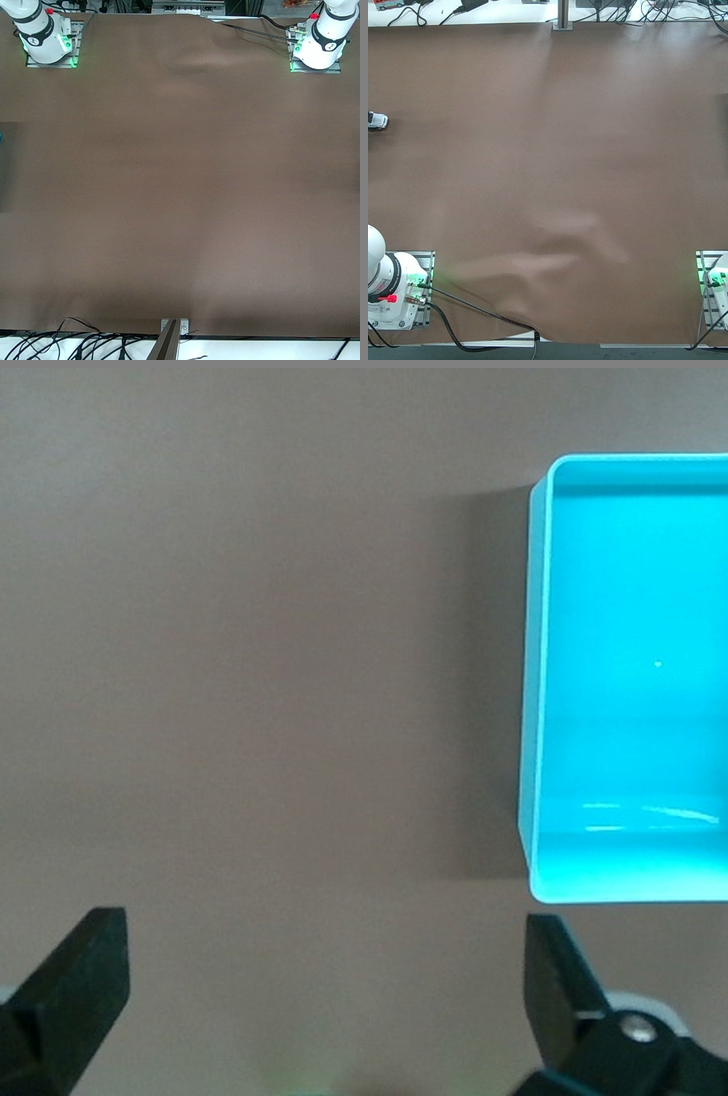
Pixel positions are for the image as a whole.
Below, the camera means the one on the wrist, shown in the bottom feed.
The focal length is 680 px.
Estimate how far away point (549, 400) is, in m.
0.525
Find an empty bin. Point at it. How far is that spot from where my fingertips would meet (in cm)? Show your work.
Where the fingertips would meet: pixel (331, 925), depth ≈ 16.4 cm
Empty bin: pixel (723, 461), depth ≈ 46.0 cm
Forward = object depth - fingertip depth = 46.0 - 16.4 = 29.6 cm
Right of the fingertips ≈ 24.8 cm
Down from the fingertips ≈ -20.8 cm
Total distance = √(forward² + right² + down²) = √(29.6² + 24.8² + (-20.8)²) = 43.9 cm
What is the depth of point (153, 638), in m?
0.568
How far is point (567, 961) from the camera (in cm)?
12.4
